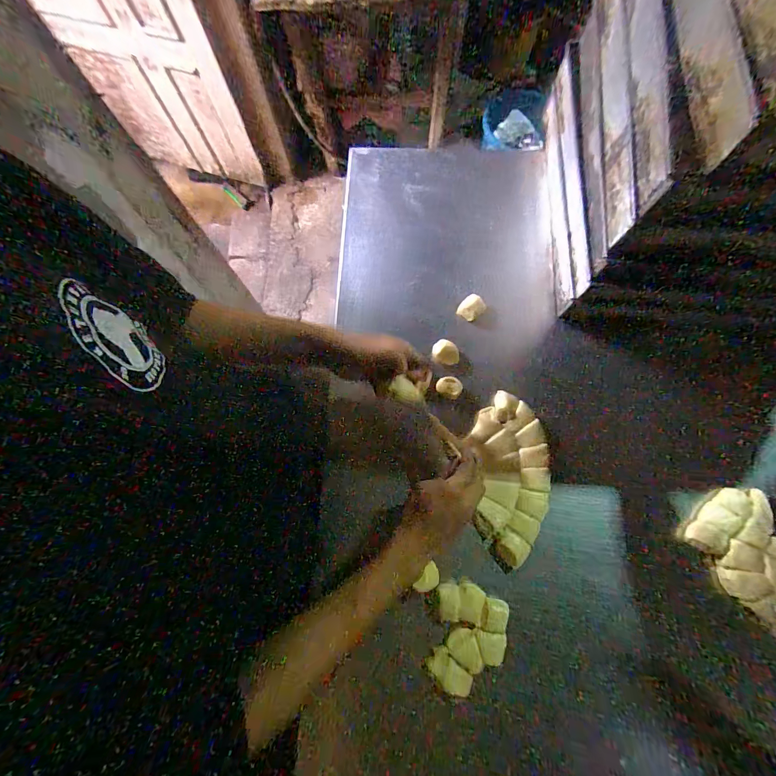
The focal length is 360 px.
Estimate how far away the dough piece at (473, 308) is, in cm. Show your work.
Edges: (459, 317), (480, 296)
True size ~ 4.8 cm
Size in the image = sqrt((480 - 459)**2 + (317 - 296)**2) = 30 px
Depth = focal length * true size / size in the image = 360 * 4.8 / 30 = 57.6 cm
